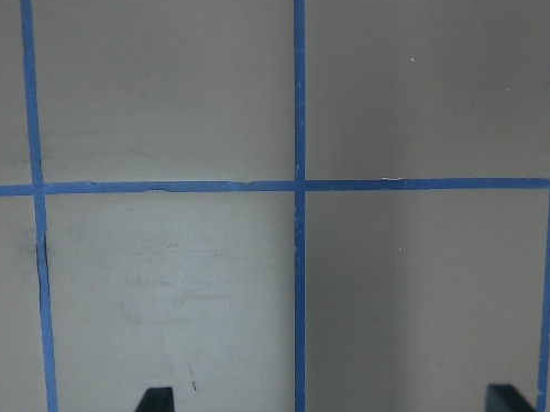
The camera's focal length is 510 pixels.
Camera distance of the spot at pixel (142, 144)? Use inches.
The camera is 18.4 inches from the spot at pixel (142, 144).
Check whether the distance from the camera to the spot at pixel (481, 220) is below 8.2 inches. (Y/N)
N
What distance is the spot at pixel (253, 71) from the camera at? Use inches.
That's 18.1 inches.
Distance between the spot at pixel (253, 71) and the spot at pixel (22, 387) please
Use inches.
That's roughly 14.7 inches.
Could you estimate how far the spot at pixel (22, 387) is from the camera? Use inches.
The camera is 19.5 inches from the spot at pixel (22, 387).
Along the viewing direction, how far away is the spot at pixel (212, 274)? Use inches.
19.0 inches.
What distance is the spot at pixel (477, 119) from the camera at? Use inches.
Around 18.3 inches.
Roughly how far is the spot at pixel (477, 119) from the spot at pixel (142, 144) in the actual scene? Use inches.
12.1 inches or so.
